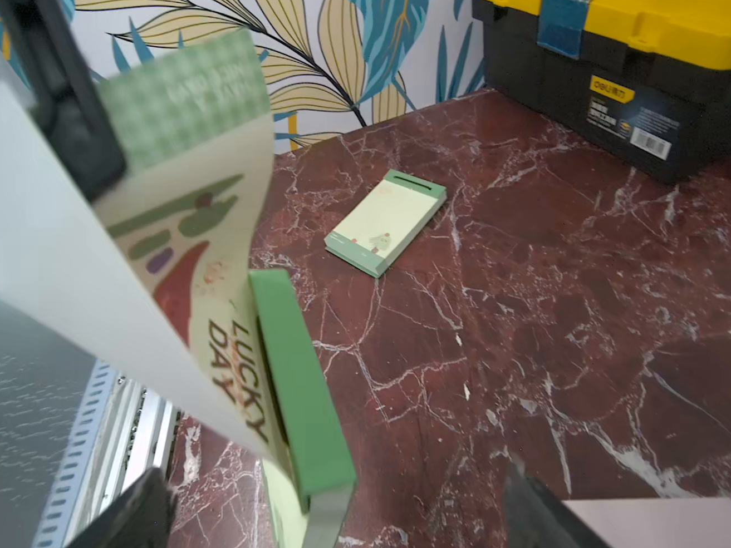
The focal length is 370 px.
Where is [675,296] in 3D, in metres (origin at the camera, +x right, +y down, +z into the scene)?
(0.278, 0.019, 0.367)

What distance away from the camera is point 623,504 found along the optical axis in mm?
273

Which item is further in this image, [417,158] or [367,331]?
[417,158]

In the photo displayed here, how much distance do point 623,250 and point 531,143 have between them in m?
0.20

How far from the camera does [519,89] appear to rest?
22.71 inches

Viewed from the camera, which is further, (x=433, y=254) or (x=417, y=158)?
(x=417, y=158)

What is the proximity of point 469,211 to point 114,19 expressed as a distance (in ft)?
1.95

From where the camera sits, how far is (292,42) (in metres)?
0.60

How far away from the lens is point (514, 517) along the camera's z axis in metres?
0.09

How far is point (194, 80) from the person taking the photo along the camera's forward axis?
67 mm

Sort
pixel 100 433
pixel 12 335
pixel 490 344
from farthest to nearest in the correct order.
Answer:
1. pixel 12 335
2. pixel 100 433
3. pixel 490 344

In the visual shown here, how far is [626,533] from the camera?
0.27m

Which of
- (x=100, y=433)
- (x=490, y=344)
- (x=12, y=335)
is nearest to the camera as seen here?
(x=490, y=344)

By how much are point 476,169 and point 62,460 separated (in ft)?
1.97

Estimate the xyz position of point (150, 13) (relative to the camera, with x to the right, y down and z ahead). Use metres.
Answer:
(-0.330, -0.372, 0.543)

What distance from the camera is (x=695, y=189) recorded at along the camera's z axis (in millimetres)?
433

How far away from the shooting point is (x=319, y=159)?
2.088 ft

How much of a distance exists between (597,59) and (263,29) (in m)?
0.47

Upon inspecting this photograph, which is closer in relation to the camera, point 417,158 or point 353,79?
point 417,158

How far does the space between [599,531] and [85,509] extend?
0.44m

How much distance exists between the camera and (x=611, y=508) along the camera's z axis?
273mm

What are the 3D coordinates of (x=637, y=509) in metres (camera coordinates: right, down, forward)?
(0.181, 0.147, 0.271)

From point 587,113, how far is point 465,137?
153mm
